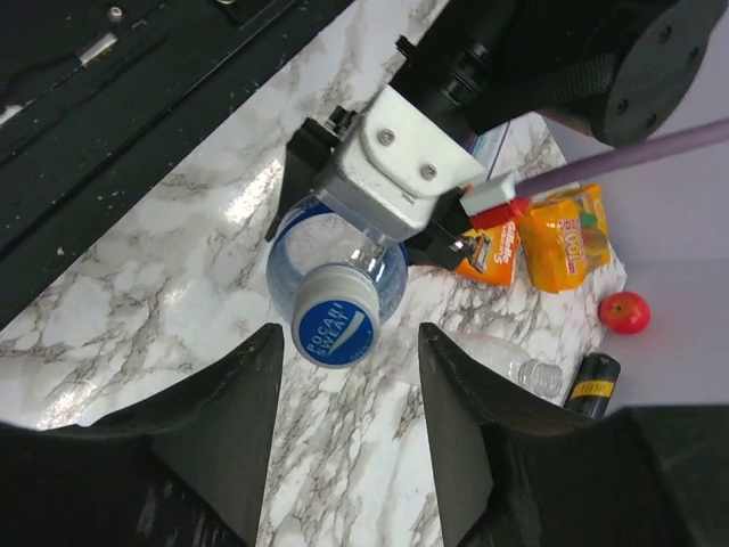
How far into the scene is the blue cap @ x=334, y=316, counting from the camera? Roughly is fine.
14 centimetres
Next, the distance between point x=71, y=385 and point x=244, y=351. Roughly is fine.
31 centimetres
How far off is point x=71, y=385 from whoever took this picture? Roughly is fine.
34 centimetres
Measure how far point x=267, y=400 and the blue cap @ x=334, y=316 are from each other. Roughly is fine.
3 centimetres
